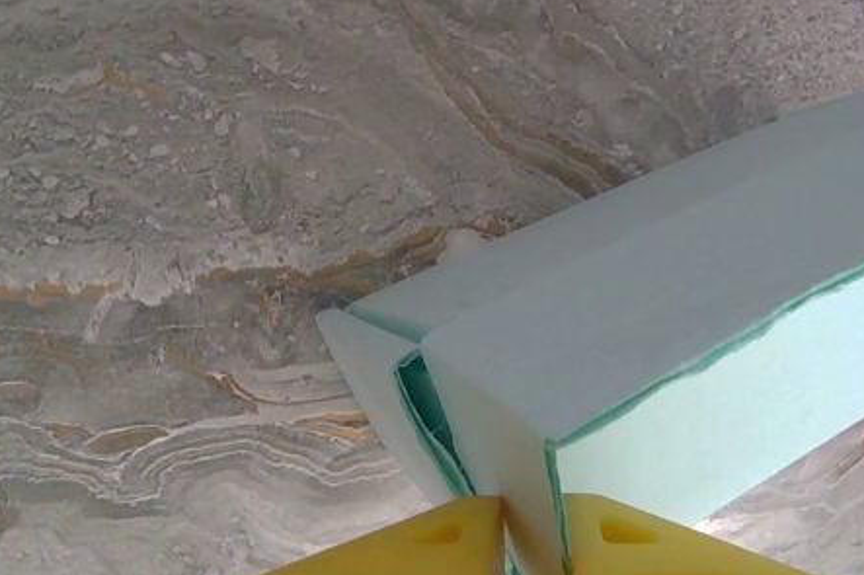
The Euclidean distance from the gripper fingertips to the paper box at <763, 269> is 4.7 cm.
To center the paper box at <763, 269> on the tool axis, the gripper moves 3.2 cm right and 2.4 cm up.
